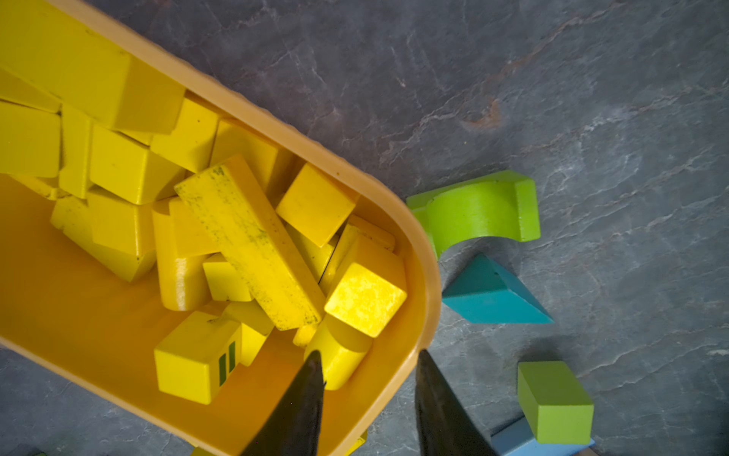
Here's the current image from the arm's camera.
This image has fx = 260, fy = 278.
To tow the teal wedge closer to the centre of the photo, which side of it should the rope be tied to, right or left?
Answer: left
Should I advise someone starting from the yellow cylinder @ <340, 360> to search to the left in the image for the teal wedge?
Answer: no
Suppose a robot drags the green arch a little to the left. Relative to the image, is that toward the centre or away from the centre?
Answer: toward the centre
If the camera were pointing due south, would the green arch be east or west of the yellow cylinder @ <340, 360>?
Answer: west
